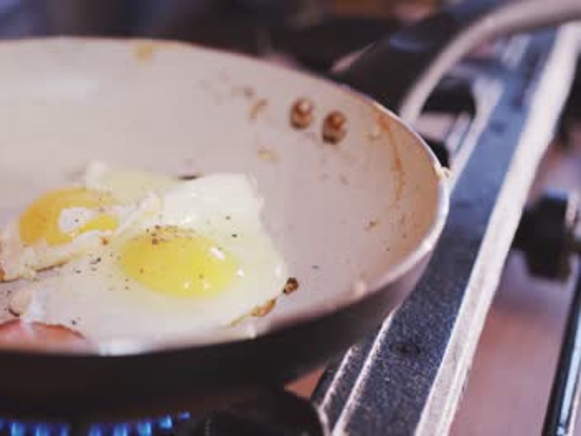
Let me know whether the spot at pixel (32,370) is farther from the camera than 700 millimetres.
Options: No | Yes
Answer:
No
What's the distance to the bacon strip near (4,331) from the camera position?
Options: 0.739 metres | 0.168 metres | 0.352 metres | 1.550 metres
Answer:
0.352 metres
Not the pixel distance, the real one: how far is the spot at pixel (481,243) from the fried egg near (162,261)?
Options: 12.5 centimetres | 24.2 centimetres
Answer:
12.5 centimetres
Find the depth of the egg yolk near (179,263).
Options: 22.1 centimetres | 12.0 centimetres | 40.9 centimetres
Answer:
40.9 centimetres
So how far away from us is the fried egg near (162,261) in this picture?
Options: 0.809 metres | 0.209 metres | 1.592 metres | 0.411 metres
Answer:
0.411 metres
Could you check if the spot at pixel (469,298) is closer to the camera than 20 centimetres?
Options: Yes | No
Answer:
No
